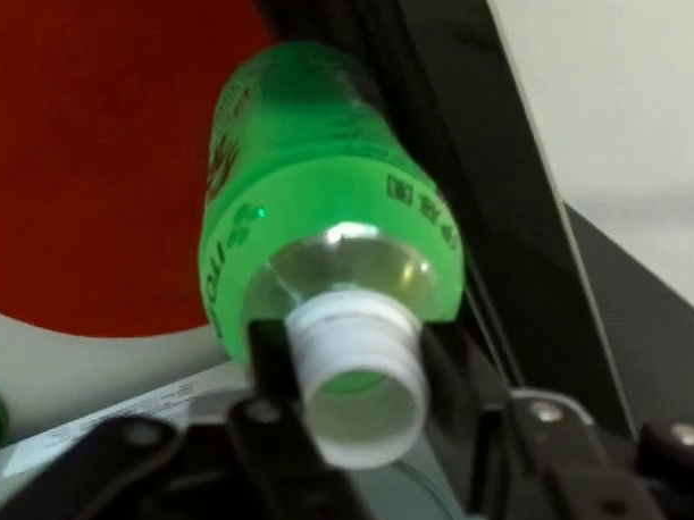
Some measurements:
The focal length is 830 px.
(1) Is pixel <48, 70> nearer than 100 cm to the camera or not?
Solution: Yes.
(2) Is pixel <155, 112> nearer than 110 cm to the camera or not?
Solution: Yes.
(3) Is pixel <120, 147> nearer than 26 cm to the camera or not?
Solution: No.
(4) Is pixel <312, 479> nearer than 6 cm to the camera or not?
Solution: No.
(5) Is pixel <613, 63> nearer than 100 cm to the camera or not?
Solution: Yes.
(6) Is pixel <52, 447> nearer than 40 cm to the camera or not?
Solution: No.
